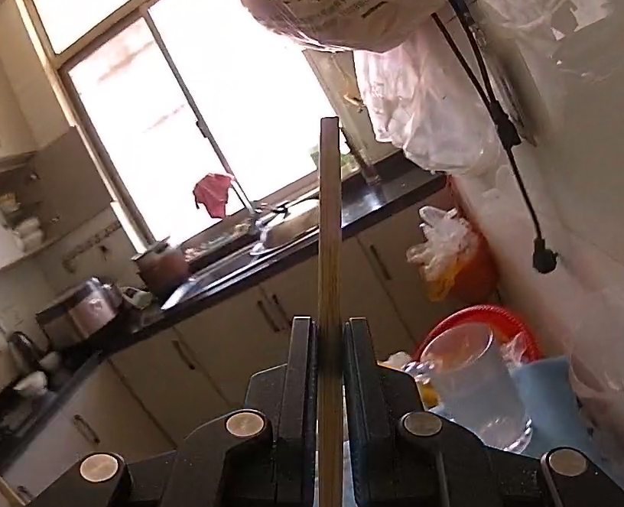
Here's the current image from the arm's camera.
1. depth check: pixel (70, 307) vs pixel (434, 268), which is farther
Probably pixel (70, 307).
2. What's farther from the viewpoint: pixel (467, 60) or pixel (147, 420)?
Pixel (147, 420) is the farther one.
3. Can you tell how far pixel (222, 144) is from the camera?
2.09 m, roughly.
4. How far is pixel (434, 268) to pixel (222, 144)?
1.23 m
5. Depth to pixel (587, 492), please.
About 0.06 m.
